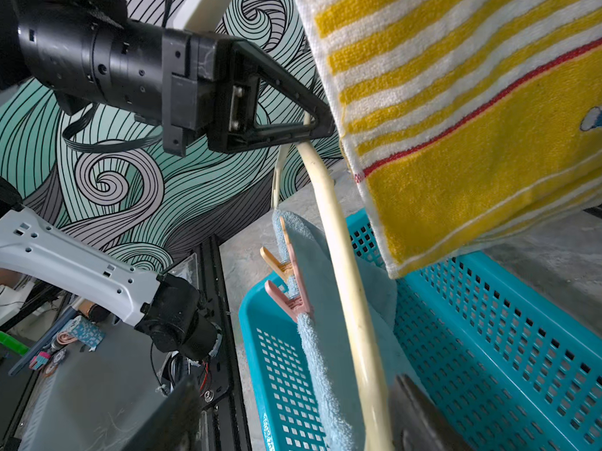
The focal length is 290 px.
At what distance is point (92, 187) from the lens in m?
0.597

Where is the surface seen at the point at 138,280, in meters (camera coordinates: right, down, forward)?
(-0.225, 0.070, 0.395)

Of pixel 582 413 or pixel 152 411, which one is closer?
pixel 582 413

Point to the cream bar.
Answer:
(352, 305)

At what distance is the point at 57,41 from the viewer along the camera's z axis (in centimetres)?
17.9

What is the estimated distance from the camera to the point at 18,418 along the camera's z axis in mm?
611

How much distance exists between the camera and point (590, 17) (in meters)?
0.165

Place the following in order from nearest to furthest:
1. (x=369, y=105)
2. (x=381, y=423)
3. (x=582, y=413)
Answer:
(x=381, y=423), (x=369, y=105), (x=582, y=413)

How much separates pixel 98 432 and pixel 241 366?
29.1 cm

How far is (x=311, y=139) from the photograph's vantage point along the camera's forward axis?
0.714ft

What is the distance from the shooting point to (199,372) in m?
0.470

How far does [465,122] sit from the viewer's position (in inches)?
6.99

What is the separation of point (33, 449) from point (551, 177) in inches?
34.23

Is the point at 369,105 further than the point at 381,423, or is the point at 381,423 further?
the point at 369,105

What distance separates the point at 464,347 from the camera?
338mm

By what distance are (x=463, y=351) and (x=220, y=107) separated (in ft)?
1.124

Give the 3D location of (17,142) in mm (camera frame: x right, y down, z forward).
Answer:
(-520, -143, 517)

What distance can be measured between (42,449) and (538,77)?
0.854 metres
